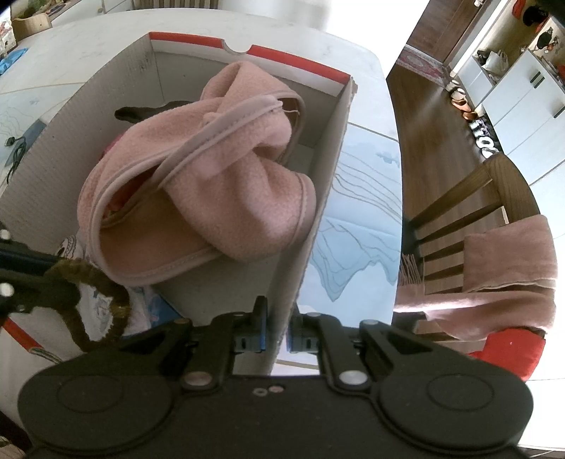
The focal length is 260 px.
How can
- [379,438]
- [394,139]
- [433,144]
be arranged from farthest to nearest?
1. [433,144]
2. [394,139]
3. [379,438]

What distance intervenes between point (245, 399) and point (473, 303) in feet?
1.776

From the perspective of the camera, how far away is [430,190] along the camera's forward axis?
4.137ft

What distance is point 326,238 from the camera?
0.264 metres

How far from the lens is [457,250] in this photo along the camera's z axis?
553mm

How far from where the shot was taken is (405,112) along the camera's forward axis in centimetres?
147.6

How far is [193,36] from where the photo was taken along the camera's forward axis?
184 millimetres

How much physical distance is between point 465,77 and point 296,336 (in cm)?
306.1

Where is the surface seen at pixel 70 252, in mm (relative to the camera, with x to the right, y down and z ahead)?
(-166, 7, 167)

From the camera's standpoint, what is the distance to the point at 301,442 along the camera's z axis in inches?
1.53

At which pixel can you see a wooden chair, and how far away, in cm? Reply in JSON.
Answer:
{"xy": [469, 219], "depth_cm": 51.4}

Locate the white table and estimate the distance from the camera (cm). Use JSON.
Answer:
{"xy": [357, 197], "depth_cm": 28.7}

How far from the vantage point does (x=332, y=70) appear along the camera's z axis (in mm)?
192

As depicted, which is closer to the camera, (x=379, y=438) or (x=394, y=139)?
(x=379, y=438)

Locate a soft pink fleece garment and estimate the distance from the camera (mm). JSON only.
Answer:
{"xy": [219, 169], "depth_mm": 122}

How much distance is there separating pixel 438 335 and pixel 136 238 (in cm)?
67.8

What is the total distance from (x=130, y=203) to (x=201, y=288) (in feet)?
0.365

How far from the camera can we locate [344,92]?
203mm

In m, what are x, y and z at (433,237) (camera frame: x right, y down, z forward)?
(0.436, -0.020, 0.635)

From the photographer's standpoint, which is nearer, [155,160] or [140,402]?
[140,402]
